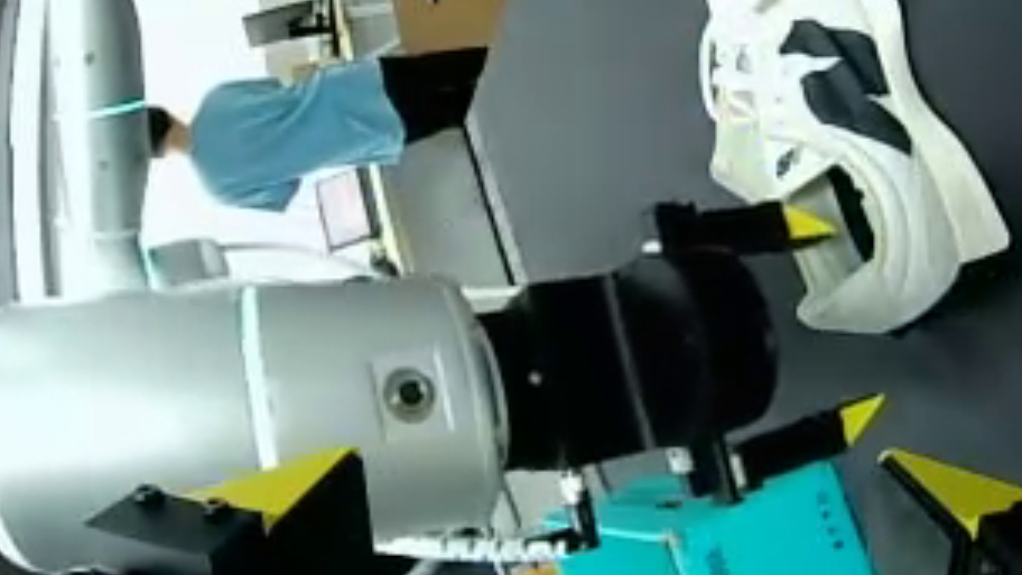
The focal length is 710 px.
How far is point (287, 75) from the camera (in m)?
3.35
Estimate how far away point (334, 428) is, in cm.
19.2
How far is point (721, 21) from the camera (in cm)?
42.8
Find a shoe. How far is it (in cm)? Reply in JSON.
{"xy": [818, 109], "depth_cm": 36.7}
